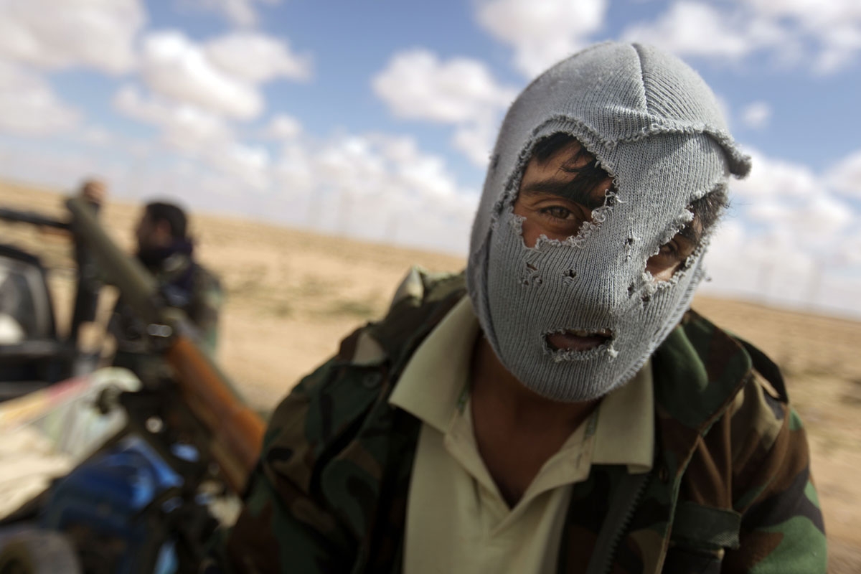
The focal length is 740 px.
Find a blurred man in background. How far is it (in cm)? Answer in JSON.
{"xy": [173, 285], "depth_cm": 254.9}
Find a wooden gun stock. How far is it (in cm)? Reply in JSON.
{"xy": [217, 410], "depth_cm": 135.9}
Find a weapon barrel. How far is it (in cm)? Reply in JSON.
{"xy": [115, 261], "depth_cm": 167.9}
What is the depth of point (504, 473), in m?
0.892
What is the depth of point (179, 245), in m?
2.589
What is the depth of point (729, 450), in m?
0.815
